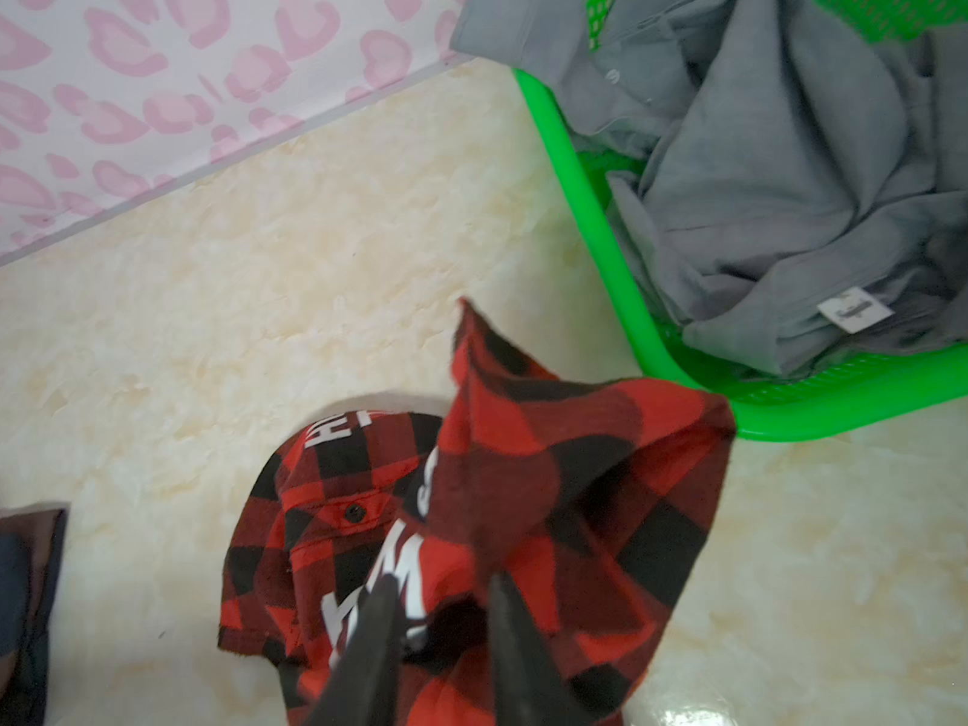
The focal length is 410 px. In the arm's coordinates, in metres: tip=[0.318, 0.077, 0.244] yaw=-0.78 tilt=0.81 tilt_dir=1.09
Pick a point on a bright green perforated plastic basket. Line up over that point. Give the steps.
Bright green perforated plastic basket: at (876, 386)
Spot straight below the gripper: (435, 597)
Gap right in the picture ≈ 0.178 m
Gap up in the picture ≈ 0.066 m
Picture right, in the arm's axes = (cos(yaw), sin(yaw)) = (cos(-0.78), sin(-0.78)) = (0.711, -0.703)
Picture up, in the arm's axes = (-sin(yaw), cos(yaw)) = (0.703, 0.711)
Move = gap right · picture right + gap up · picture up = 0.178 · (0.711, -0.703) + 0.066 · (0.703, 0.711) = (0.173, -0.078) m
Goal = tip + move = (0.318, 0.077) + (0.173, -0.078) = (0.491, -0.001) m
Distance to move = √(0.173² + (-0.078)²) = 0.190 m
Lined up before moving (within 0.02 m)? 0.190 ≥ 0.02, so no
